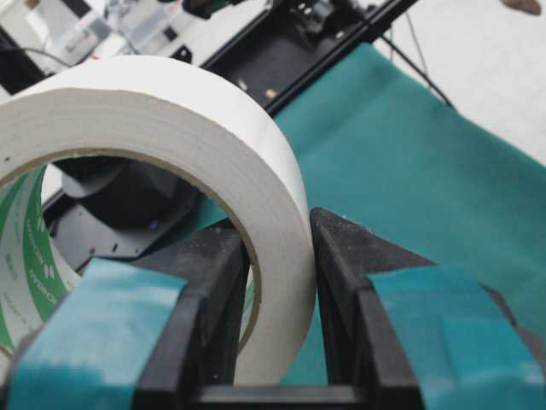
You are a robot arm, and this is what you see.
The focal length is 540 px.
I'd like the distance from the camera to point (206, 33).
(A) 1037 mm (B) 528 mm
(A)
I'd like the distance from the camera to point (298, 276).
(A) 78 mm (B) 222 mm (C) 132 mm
(C)
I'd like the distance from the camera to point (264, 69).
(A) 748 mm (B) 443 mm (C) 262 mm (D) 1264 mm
(A)
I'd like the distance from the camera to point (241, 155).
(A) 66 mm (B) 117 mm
(B)
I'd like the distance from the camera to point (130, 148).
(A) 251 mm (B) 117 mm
(B)
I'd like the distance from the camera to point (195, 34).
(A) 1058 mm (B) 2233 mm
(A)
